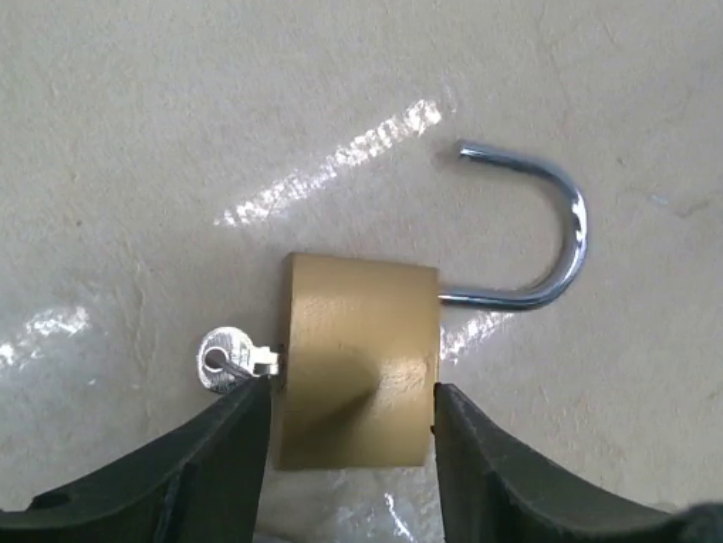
Need to know how much deeper the surface at <607, 43> is than the surface at <205, 263>. [cm] Just the number. -> 3.5
Need to know how much deeper the surface at <570, 90> is than the surface at <58, 249>. [cm] Just the number. -> 4.2
Need to know how much deeper the surface at <568, 435> is than the surface at <243, 87>. [cm] Just the number. -> 3.3
